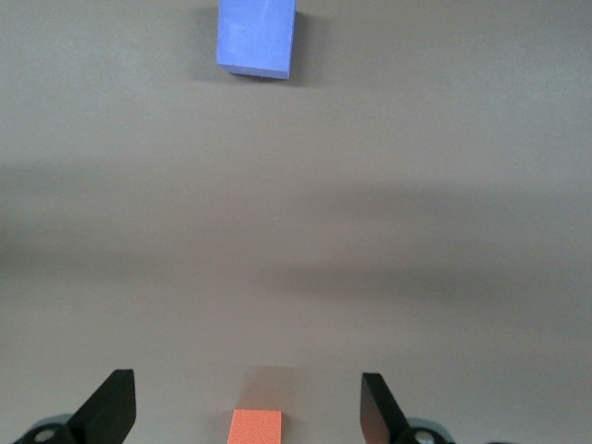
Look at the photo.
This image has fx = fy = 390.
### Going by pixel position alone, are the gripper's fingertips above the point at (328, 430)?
Yes.

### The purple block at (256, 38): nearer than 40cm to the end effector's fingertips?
Yes

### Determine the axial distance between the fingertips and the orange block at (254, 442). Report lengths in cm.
Something like 26cm.

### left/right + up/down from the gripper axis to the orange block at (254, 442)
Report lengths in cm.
It's 1cm left and 21cm down in the gripper's frame.

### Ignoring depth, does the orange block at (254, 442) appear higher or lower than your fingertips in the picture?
In the picture, the orange block at (254, 442) appears lower than the fingertips.

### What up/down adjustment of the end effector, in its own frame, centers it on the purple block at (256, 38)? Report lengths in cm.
Move 20cm up.

